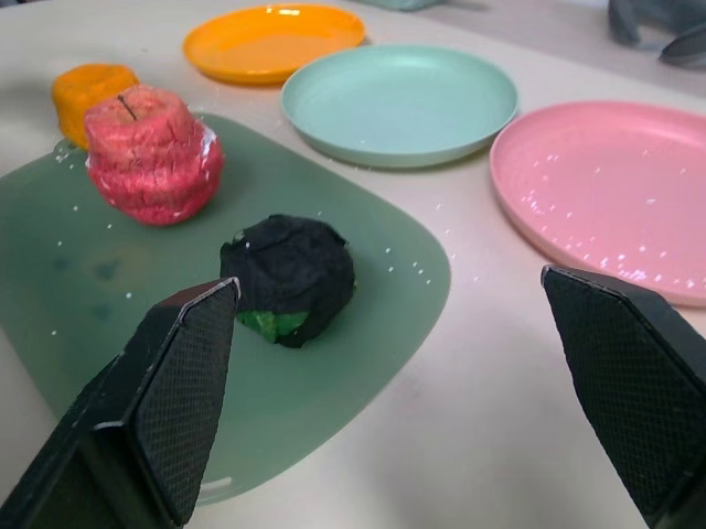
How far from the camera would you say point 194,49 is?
1.601 ft

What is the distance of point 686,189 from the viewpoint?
0.278 m

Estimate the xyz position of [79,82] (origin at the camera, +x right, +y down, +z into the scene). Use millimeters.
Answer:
(-192, -131, 310)

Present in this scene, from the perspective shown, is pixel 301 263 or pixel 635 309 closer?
pixel 635 309

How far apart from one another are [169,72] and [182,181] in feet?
0.901

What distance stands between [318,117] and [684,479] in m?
0.354

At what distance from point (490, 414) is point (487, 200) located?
5.89 inches

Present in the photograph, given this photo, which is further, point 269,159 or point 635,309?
point 269,159

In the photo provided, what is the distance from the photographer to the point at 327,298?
7.60 inches

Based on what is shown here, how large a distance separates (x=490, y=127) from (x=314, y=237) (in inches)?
8.09

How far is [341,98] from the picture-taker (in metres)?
0.394

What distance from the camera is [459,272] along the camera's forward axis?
0.800 ft

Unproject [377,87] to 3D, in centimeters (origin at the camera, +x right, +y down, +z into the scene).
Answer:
(2.8, -16.4, 40.3)

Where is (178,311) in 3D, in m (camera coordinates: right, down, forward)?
(-0.029, 0.008, 0.074)

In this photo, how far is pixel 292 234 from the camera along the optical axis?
0.192 meters

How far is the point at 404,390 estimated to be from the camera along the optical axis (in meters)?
0.195

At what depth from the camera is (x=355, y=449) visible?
0.583 feet

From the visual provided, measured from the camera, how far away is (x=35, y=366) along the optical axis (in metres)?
0.208

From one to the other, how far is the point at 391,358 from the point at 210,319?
0.448ft

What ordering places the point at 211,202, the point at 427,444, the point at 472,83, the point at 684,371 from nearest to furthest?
the point at 684,371, the point at 427,444, the point at 211,202, the point at 472,83

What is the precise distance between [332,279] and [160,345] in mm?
127

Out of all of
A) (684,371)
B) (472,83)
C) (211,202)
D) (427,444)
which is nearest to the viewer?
(684,371)

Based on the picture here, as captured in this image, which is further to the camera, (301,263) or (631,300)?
(301,263)
